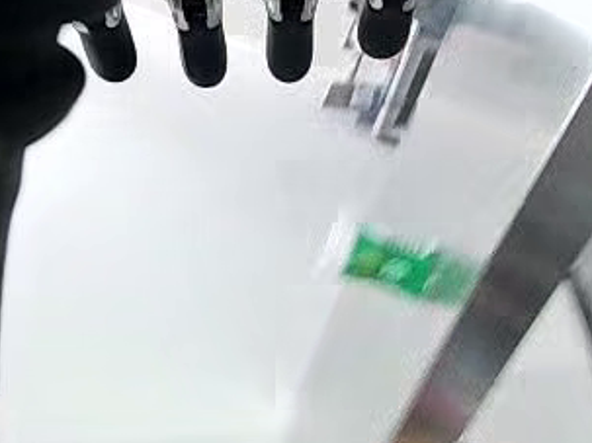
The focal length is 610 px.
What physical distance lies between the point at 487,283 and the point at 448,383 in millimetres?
82

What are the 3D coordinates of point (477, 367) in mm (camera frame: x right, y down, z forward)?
(111, 89, 403)

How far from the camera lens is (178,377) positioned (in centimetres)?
110.3

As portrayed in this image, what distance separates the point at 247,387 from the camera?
1.135 metres

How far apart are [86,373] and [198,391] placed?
0.632 ft

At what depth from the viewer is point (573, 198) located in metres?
0.329

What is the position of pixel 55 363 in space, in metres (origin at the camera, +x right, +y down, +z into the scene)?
(-0.410, 0.242, 1.047)

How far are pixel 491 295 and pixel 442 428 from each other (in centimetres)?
11.6

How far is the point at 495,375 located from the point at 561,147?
15.5 cm

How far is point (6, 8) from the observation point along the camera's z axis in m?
0.049

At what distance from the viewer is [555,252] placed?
13.60 inches

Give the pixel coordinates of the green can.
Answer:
(403, 268)

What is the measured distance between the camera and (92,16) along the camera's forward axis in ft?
0.205

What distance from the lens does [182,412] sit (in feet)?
3.454

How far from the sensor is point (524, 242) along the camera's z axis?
13.80 inches
